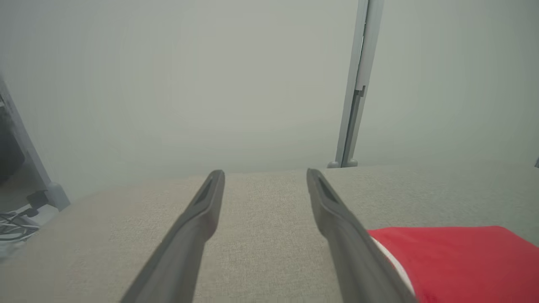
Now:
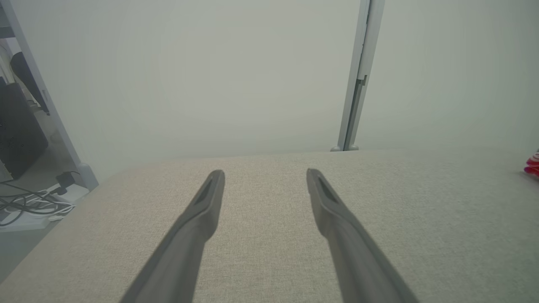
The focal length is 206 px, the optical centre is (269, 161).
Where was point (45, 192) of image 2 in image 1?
[14, 214]
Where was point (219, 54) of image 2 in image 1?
[207, 62]
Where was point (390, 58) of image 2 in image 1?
[389, 68]
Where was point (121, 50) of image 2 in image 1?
[97, 57]
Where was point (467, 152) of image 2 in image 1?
[480, 168]
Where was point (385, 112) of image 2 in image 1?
[385, 125]
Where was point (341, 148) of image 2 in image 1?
[339, 163]
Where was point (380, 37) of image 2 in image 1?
[378, 46]
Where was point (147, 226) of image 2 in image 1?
[103, 275]
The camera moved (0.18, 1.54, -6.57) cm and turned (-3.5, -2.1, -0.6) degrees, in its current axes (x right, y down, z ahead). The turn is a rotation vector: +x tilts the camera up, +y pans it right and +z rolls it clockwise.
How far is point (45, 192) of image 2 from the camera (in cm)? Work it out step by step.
In image 1: (14, 214)
Lens distortion: too large to triangulate
Depth by eye ≈ 88.3 cm
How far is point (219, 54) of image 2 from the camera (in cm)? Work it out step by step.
In image 1: (207, 62)
Lens distortion: small
Without the rotation = (207, 62) rotated by (3.5, 2.1, 0.6) degrees = (214, 47)
Shift in y = 47 - 54 = -7 px, too small to triangulate
Depth by eye ≈ 61.6 cm
